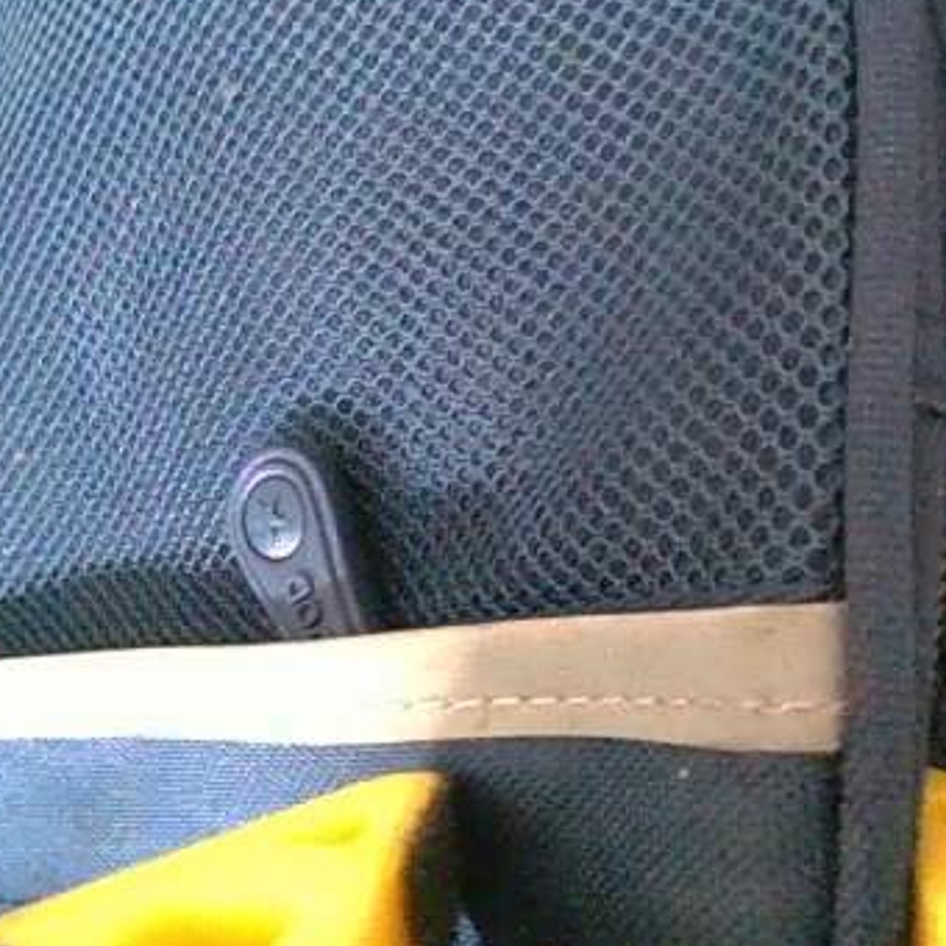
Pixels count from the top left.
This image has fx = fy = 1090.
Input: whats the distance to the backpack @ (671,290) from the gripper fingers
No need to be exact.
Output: Approximately 5 centimetres
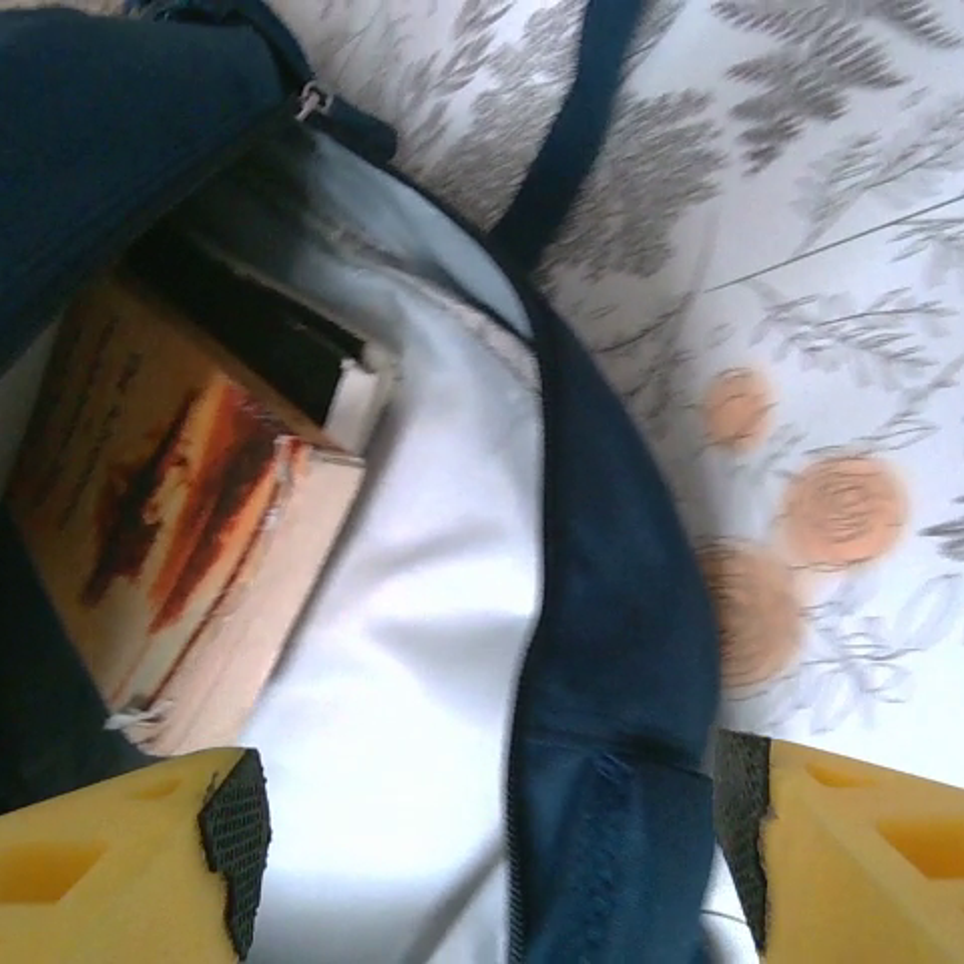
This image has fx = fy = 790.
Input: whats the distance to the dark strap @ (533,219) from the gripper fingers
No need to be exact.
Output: Approximately 20 centimetres
